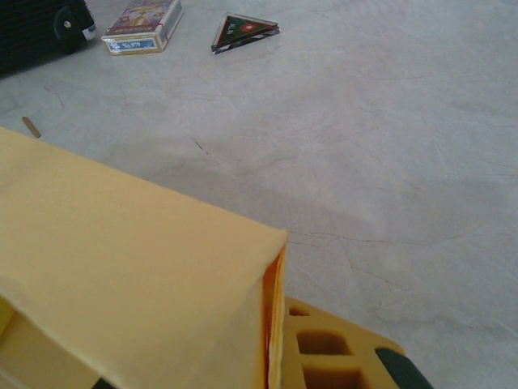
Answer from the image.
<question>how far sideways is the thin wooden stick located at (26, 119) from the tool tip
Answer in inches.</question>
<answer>8.0 inches to the left.</answer>
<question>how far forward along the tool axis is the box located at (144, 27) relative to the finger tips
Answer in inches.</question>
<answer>11.3 inches.</answer>
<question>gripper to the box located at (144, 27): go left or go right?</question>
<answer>Left.</answer>
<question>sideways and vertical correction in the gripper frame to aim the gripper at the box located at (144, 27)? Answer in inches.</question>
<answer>4.5 inches to the left, 3.3 inches up.</answer>
